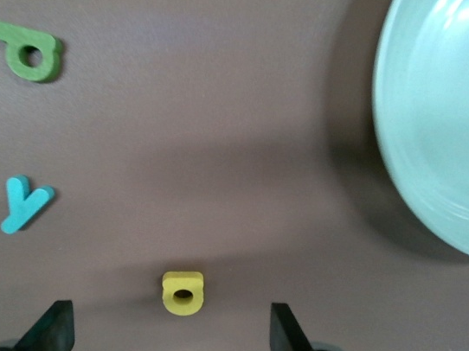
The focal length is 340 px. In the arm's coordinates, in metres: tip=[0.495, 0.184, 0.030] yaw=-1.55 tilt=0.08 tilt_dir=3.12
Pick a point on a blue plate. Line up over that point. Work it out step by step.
Blue plate: pixel (422, 79)
Going straight down, the gripper lands at: (177, 281)
Error right in the picture ~ 0.128 m
Error up in the picture ~ 0.111 m
Picture right, in the arm's axes = (cos(yaw), sin(yaw)) = (cos(-1.55), sin(-1.55)) = (0.021, -1.000)
Picture up, in the arm's axes = (-sin(yaw), cos(yaw)) = (1.000, 0.021)
Move = error right * picture right + error up * picture up = 0.128 * (0.021, -1.000) + 0.111 * (1.000, 0.021) = (0.114, -0.126) m
Target = tip + move = (0.495, 0.184) + (0.114, -0.126) = (0.609, 0.058) m
Length of the move = sqrt(0.114**2 + (-0.126)**2) = 0.170 m
Already lined up (within 0.02 m)? 0.170 >= 0.02, so no
